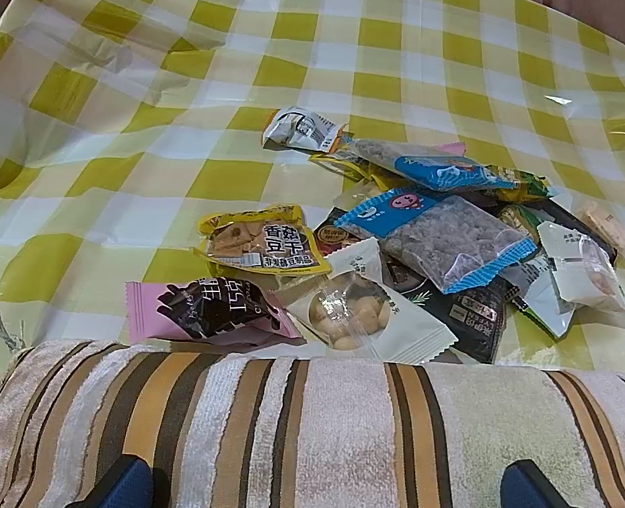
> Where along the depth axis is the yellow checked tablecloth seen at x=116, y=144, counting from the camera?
Close to 35.3 centimetres.
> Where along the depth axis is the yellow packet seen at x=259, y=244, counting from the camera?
Close to 23.5 centimetres.
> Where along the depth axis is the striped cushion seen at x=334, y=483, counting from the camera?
Close to 9.6 centimetres.
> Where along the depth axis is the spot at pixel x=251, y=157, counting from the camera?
Close to 33.9 centimetres.
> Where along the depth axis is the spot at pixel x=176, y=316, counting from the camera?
Close to 17.9 centimetres.
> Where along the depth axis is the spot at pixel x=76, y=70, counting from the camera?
Close to 35.7 centimetres.
